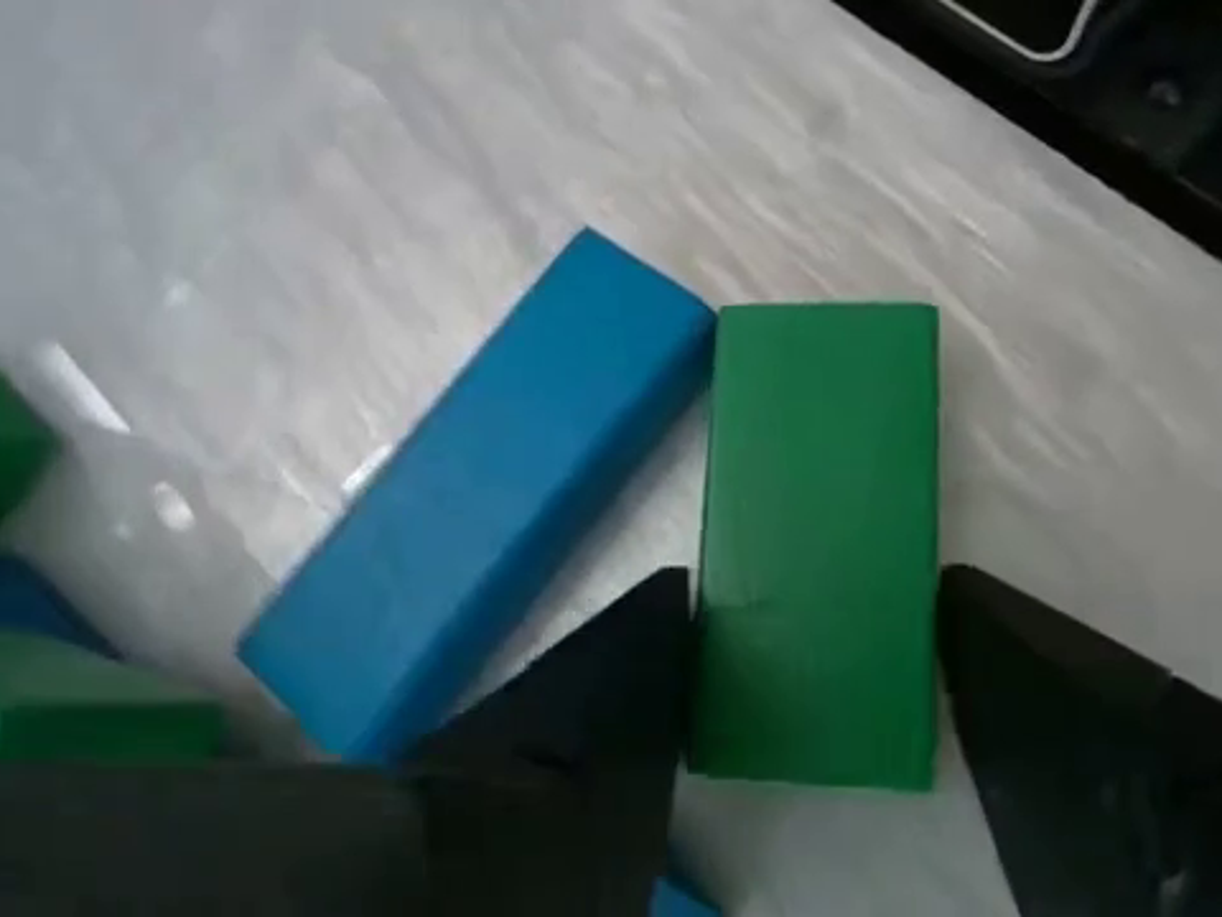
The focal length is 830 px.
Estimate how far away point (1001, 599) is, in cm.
9.1
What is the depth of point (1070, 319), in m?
0.112
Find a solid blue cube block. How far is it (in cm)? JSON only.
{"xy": [388, 620], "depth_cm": 10.2}
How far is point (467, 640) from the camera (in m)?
0.105
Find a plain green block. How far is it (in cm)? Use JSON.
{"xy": [823, 447], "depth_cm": 9.6}
